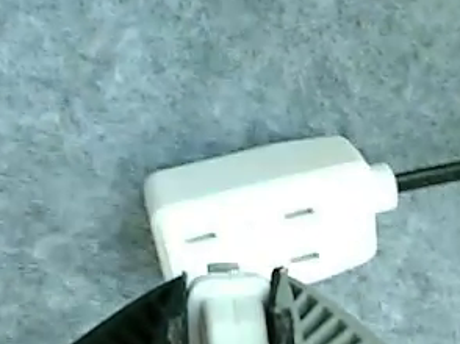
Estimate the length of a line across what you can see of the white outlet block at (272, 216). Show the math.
True span ≈ 5.6 cm
Opposite edges: (155, 240), (396, 192)
Apparent span = √((396 - 155)² + (240 - 192)²) = 246 px
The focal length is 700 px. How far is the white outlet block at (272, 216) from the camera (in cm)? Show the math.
Distance from the camera = focal length · true span / apparent span = 700 · 5.6 / 246 = 15.9 cm
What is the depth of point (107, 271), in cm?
17.0
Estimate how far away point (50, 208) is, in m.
0.16
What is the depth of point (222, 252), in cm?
15.1
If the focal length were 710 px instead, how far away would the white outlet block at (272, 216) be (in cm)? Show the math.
Distance from the camera = focal length · true span / apparent span = 710 · 5.6 / 246 = 16.2 cm
